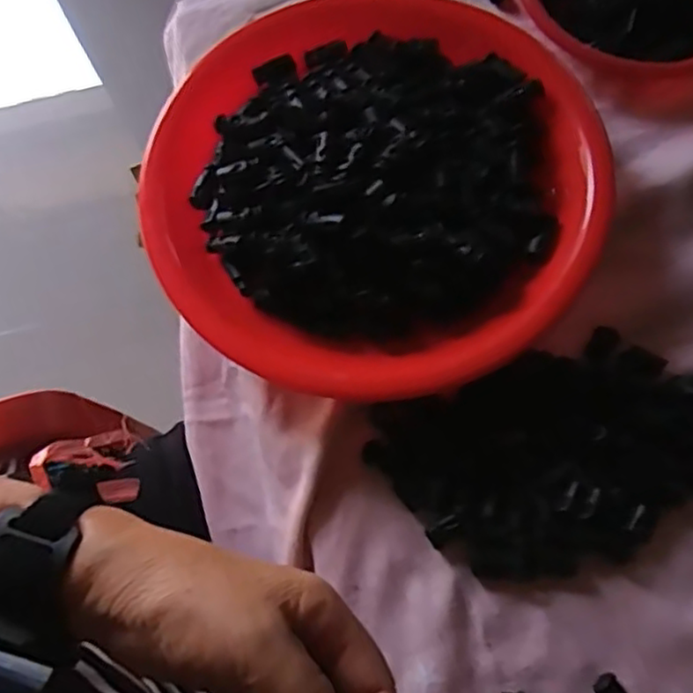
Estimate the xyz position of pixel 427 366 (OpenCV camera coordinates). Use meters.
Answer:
(0.042, 0.010, 0.350)

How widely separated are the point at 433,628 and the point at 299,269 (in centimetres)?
19.4

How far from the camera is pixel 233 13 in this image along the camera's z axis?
0.46m

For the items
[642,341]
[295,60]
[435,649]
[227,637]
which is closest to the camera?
[227,637]

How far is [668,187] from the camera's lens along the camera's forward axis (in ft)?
1.31

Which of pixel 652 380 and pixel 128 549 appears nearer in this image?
pixel 128 549

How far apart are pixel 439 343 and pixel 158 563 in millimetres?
178

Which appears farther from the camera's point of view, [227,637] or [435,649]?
[435,649]

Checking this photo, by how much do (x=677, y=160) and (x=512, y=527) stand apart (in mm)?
244

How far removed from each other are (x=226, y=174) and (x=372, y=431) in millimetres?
170

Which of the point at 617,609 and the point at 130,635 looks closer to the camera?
the point at 130,635

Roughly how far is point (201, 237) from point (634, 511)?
277mm

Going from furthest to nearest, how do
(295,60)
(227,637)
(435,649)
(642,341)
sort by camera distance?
1. (295,60)
2. (642,341)
3. (435,649)
4. (227,637)

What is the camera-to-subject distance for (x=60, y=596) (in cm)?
27.9

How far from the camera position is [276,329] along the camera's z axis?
0.37 m

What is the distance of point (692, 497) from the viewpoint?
1.163 feet

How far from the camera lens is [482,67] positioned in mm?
398

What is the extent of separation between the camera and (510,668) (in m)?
0.34

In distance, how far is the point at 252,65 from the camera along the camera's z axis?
0.42 meters

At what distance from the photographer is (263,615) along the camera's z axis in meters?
0.26

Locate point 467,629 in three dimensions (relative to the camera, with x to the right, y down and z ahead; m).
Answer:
(0.060, 0.141, 0.345)

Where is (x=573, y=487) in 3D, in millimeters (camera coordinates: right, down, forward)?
(116, 72, 352)

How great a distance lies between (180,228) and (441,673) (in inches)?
10.68
